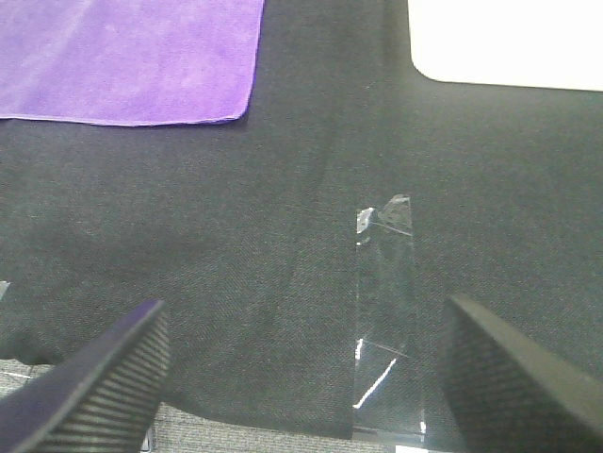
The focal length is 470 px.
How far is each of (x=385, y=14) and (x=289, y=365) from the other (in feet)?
1.321

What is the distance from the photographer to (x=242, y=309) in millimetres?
345

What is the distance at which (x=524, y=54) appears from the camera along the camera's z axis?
19.54 inches

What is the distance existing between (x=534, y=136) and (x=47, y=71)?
1.560 feet

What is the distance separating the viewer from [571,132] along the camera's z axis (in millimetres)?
438

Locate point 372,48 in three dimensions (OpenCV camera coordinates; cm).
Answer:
(7.5, -17.1, 50.2)

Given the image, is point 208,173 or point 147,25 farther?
point 147,25

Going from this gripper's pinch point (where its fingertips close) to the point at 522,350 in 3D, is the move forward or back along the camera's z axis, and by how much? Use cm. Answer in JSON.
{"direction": "back", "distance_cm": 3.0}

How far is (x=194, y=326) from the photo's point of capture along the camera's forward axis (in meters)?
0.337

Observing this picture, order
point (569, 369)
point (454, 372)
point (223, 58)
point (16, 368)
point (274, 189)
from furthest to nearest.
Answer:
point (223, 58)
point (274, 189)
point (16, 368)
point (454, 372)
point (569, 369)

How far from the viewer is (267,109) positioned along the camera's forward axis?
1.486 feet

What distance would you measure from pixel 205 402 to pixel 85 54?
0.375 meters

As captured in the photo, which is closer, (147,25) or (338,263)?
(338,263)

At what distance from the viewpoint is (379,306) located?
0.347 meters

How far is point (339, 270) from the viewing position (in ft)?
1.187

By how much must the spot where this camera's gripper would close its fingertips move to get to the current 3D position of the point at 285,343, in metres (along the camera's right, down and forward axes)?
(-0.011, 0.062, 0.212)

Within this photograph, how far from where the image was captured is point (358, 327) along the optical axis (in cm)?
33.8

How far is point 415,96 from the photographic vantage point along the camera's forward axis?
18.26 inches

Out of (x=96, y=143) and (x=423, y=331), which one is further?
(x=96, y=143)

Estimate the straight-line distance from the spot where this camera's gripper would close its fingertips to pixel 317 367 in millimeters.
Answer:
217

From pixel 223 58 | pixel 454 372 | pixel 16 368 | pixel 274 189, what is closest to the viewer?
pixel 454 372

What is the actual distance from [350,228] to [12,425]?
0.325 m

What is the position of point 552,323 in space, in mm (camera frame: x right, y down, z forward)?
(179, 81, 340)

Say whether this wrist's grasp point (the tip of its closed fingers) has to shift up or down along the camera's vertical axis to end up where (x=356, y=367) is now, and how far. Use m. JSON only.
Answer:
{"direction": "down", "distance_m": 0.076}

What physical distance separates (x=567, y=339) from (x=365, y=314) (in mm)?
142

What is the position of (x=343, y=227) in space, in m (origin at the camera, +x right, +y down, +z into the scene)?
(0.034, 0.014, 0.382)

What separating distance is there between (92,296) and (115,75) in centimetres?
23.7
